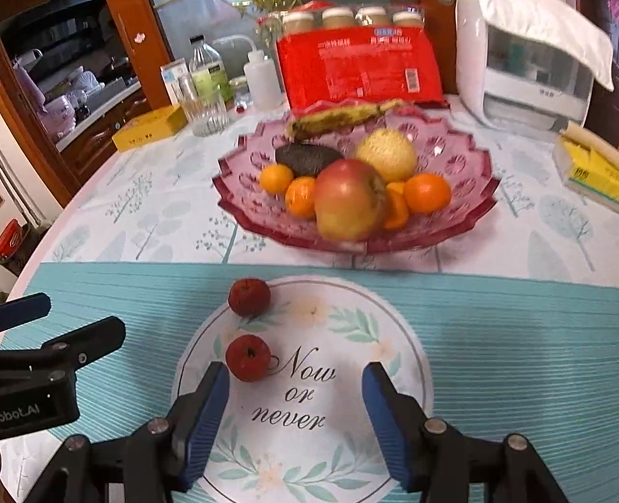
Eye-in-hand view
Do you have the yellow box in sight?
yes

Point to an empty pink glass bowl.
no empty pink glass bowl visible

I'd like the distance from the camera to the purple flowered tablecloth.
not visible

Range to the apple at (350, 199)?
about 0.209 metres

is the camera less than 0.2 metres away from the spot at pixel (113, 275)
no

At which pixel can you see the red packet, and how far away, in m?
(357, 69), 0.425 metres

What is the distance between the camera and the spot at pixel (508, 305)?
about 0.216 metres

